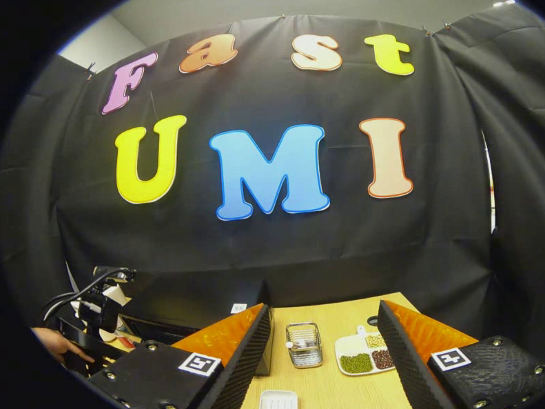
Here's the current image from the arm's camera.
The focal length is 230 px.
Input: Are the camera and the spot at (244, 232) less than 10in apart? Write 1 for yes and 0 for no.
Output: 0
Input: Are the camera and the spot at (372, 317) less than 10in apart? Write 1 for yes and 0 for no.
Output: 0
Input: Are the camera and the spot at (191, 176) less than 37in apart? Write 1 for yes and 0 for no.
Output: 1
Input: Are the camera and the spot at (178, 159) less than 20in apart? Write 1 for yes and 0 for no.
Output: 0
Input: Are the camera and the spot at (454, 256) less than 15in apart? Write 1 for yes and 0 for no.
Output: 0
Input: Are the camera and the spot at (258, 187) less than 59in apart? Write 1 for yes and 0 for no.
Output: 1
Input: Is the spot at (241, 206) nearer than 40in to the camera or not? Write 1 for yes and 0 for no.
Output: 1
